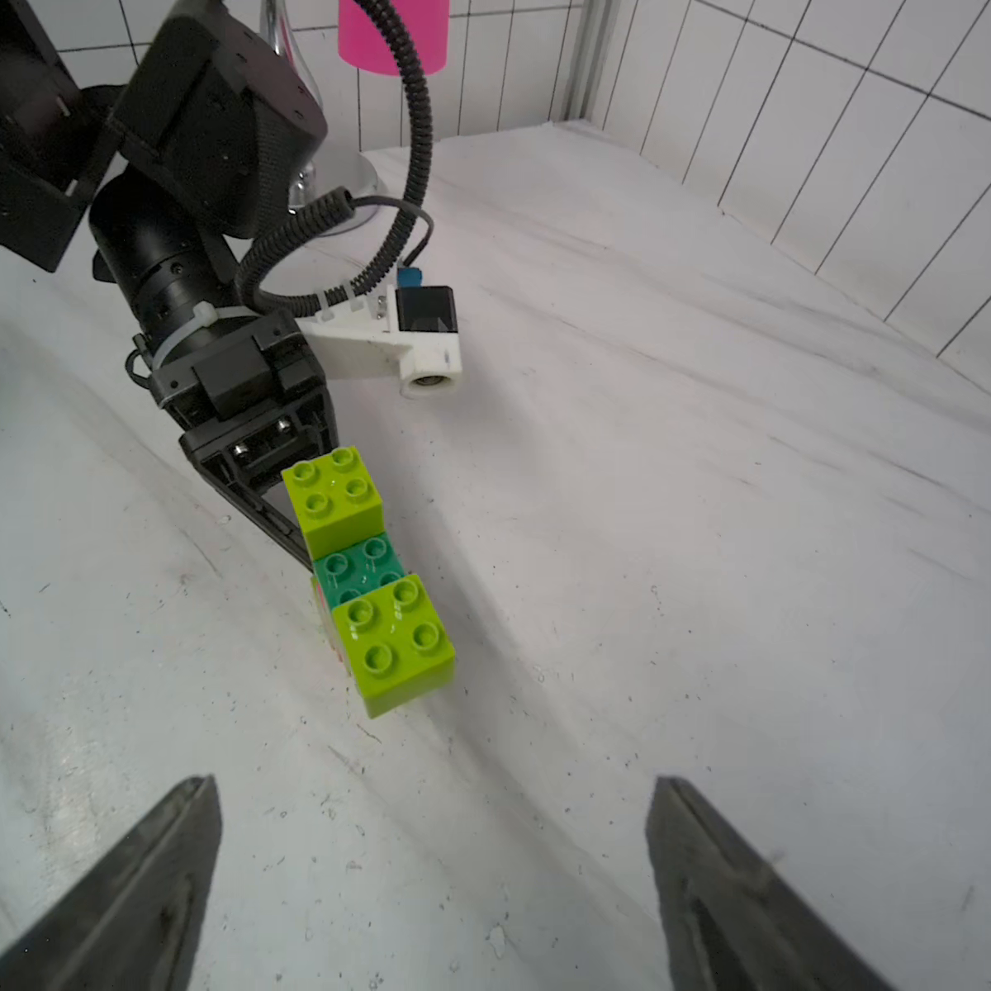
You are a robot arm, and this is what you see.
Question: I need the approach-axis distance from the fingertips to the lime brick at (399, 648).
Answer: 75 millimetres

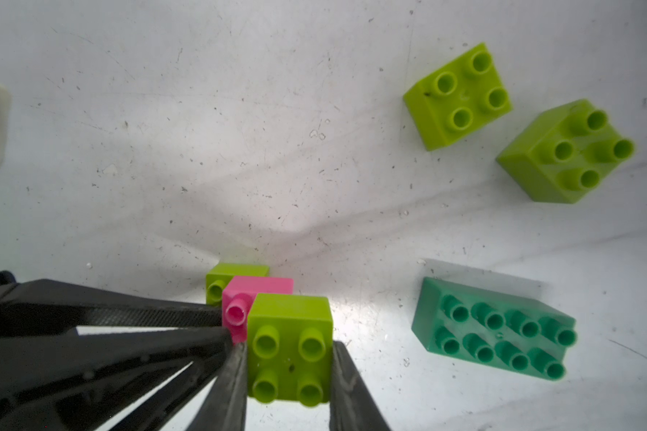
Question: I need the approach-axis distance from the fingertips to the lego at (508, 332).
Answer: 21 millimetres

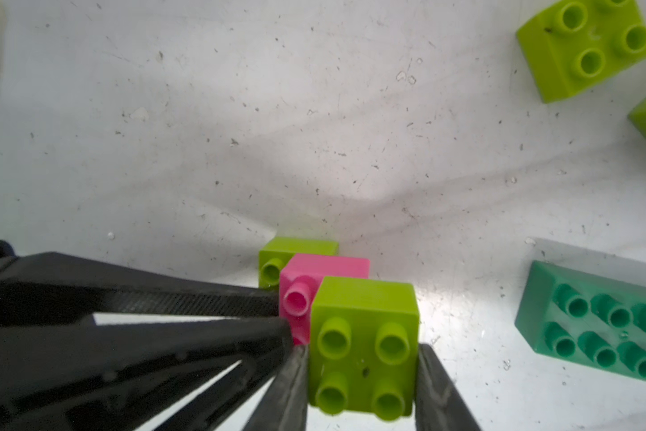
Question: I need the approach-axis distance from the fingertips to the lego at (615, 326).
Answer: 19 millimetres

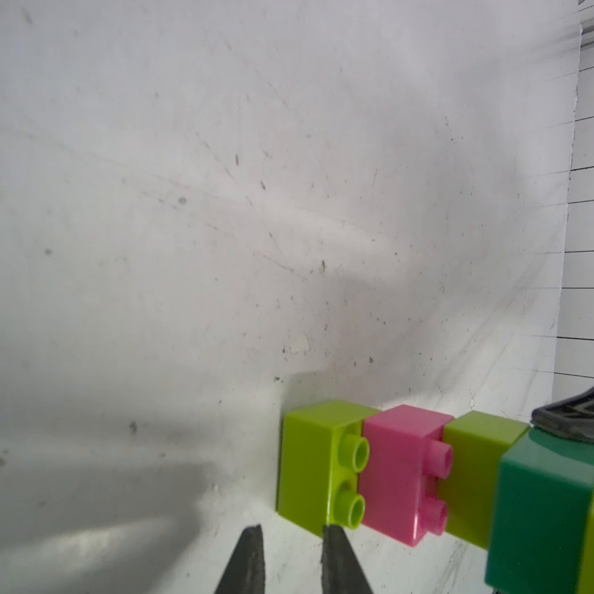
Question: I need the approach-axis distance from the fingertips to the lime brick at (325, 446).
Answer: 20 millimetres

